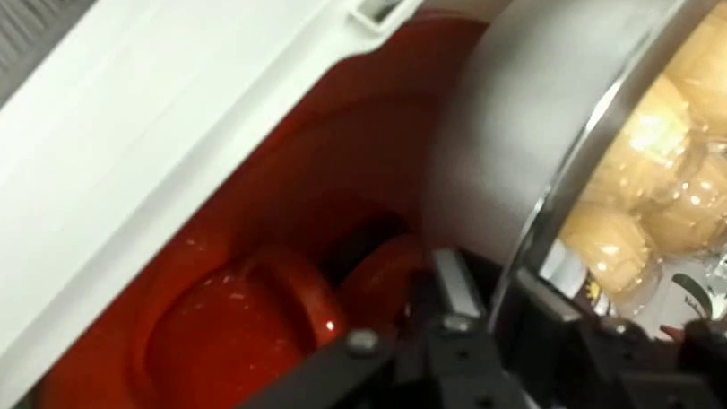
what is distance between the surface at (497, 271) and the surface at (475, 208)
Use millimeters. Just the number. 18
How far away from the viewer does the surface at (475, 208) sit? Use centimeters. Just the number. 16.0
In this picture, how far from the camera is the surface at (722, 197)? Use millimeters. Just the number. 223
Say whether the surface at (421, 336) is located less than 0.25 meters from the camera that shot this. Yes
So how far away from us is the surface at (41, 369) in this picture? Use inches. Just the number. 7.0
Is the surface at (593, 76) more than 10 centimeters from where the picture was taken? Yes
